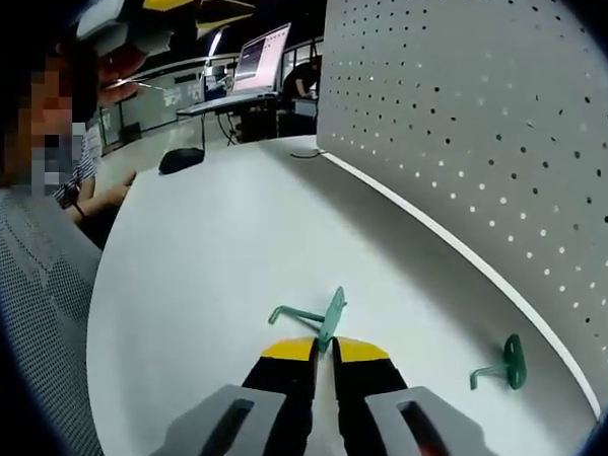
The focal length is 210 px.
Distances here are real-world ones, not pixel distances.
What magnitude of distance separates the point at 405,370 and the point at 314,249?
0.12 meters

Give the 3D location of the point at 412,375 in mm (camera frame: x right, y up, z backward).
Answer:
(65, -91, -96)

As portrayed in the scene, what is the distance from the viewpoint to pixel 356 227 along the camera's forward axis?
0.714 feet

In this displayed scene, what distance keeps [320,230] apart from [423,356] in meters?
0.15

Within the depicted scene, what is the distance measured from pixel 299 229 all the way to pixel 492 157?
7.91 inches

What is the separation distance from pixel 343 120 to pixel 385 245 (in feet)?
0.73

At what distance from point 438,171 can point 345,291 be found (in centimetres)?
16.0

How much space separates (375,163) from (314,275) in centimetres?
19.2

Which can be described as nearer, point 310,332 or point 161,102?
point 310,332

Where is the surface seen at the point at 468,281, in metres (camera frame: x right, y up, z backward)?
(0.153, -0.049, -0.154)

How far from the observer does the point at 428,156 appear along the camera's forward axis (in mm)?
195

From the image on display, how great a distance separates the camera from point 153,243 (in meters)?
0.19

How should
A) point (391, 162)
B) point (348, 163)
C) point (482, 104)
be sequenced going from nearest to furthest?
point (482, 104), point (391, 162), point (348, 163)

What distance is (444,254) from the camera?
18.3 cm

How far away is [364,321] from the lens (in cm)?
13.2

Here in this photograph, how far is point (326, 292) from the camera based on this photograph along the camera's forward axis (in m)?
0.15

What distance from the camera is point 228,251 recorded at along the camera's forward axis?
0.19m

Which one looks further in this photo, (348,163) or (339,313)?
(348,163)

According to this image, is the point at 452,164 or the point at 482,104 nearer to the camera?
the point at 482,104

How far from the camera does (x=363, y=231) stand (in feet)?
0.69

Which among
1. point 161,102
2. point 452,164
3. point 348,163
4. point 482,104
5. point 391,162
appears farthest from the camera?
point 161,102

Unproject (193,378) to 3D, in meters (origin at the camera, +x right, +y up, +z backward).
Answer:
(-0.070, -0.090, -0.094)

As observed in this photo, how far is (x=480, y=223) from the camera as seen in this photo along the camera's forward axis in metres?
0.16
